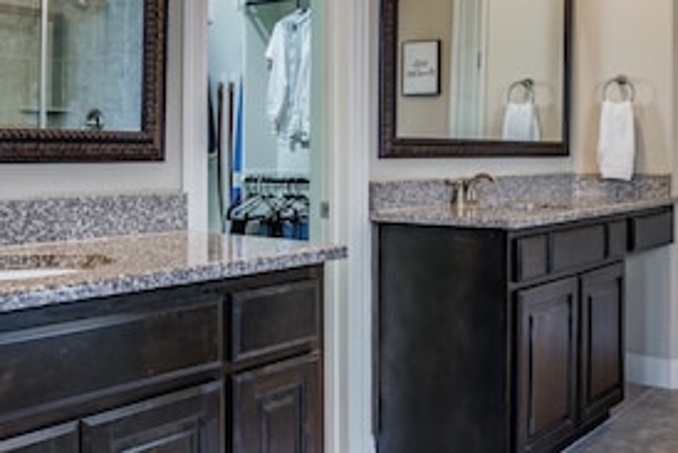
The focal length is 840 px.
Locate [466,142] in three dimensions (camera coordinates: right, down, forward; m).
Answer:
(0.50, -0.33, 3.25)

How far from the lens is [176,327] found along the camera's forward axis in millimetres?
1596

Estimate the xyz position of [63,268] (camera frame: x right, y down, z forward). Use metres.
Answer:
(-0.53, 0.08, 1.69)

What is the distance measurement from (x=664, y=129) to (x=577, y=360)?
1361mm

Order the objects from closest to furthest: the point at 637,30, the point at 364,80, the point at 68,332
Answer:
the point at 68,332 < the point at 364,80 < the point at 637,30

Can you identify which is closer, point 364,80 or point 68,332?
point 68,332

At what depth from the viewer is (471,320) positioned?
2.65 metres

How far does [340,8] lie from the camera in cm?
272

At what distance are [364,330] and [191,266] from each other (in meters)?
1.35

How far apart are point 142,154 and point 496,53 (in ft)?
5.96

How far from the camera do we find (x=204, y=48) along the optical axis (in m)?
2.26

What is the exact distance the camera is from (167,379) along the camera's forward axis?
1589mm

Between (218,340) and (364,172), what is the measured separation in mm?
1237

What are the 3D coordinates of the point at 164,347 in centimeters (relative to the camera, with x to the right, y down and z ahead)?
(-31, 22, 158)

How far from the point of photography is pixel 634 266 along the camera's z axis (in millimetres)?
3874

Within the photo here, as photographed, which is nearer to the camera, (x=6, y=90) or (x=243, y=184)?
(x=6, y=90)

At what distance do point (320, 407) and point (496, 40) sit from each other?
2.02 m

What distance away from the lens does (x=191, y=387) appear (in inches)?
64.4

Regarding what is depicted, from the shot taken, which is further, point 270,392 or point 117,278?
point 270,392

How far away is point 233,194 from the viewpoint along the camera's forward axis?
15.0ft

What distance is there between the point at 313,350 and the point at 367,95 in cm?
114

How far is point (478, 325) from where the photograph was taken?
2.64 meters

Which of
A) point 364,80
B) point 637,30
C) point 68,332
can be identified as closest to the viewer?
point 68,332
